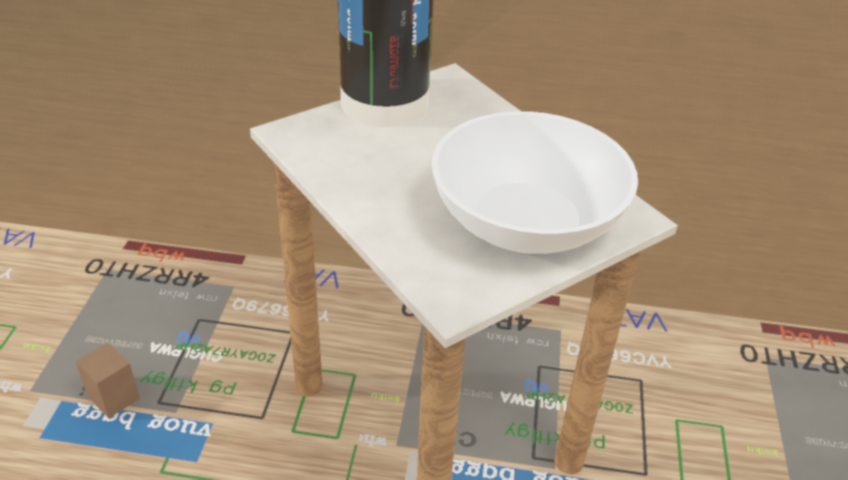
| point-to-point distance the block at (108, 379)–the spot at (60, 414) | 0.059 metres |
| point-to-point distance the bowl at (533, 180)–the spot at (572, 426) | 0.200 metres |
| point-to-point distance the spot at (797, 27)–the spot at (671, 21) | 0.427 metres |
